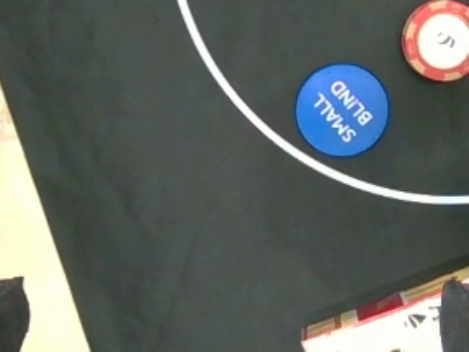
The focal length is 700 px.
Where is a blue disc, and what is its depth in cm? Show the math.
Pixel: (343, 102)
Edges: (296, 110), (388, 110)
Size in pixels = 388 - 296 = 92 px
True size: about 4.8 cm
Distance from the camera = focal length * true size / size in pixels = 700 * 4.8 / 92 = 36.5 cm
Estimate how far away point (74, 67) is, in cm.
38.2
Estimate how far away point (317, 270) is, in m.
0.391
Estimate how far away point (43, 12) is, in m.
0.378
